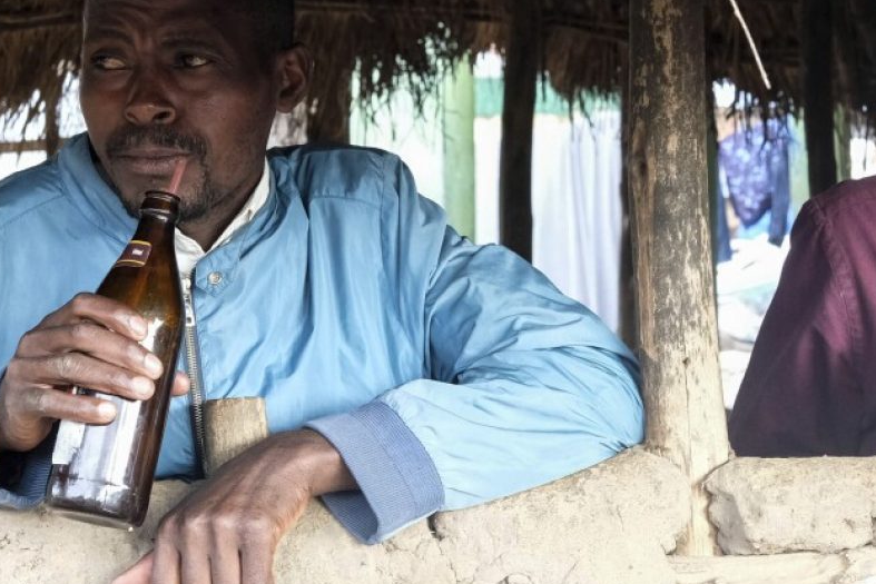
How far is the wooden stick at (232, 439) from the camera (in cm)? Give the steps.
Endpoints: (212, 400), (212, 474)
True size ≈ 9.6 cm
Size in the image = 474 - 400 = 74 px
Focal length ≈ 1520 px
Depth = focal length * true size / size in the image = 1520 * 9.6 / 74 = 197.2 cm
